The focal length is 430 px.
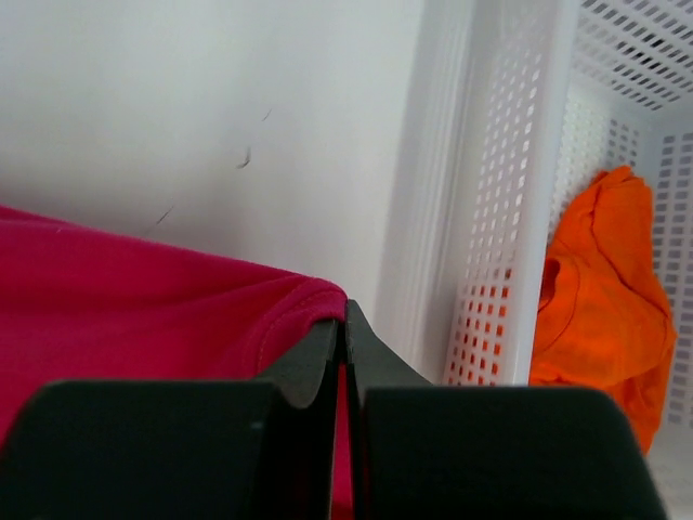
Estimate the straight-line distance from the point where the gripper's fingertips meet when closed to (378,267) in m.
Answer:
0.142

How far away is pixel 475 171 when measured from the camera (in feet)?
1.008

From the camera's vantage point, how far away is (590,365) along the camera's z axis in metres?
0.276

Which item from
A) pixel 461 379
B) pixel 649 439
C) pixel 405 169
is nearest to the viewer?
pixel 461 379

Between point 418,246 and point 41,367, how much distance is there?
0.225m

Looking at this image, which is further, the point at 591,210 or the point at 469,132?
the point at 591,210

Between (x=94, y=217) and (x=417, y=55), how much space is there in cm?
23.5

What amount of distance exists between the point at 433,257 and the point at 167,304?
0.607 ft

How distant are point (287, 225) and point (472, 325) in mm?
132

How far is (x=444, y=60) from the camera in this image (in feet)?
1.013

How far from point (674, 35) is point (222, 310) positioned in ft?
1.175

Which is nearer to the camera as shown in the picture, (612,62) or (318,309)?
(318,309)

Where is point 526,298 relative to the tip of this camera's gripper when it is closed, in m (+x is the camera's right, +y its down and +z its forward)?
(0.088, 0.000, 0.052)

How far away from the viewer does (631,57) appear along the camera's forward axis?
0.322 m

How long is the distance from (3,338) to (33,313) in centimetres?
1.6

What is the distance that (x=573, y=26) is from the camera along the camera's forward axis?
0.695ft

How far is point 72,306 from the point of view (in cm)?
18.2

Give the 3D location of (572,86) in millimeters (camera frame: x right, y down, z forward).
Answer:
(185, -143, 347)

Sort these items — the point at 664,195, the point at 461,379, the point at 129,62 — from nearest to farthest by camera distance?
the point at 129,62
the point at 461,379
the point at 664,195

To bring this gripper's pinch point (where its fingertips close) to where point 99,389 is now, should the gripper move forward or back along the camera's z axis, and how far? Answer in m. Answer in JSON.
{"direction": "back", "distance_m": 0.116}

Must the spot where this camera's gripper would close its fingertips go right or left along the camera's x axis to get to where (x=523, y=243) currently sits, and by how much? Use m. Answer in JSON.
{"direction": "right", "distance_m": 0.088}

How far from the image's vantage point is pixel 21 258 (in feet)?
0.568

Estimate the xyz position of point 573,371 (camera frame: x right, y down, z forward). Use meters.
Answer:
(0.142, 0.070, 0.265)

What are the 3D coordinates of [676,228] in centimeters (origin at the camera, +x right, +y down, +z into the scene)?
(28.4, -2.7, 36.3)

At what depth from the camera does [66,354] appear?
0.186 meters

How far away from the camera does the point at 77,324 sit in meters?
0.185

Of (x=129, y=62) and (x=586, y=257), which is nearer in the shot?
(x=129, y=62)
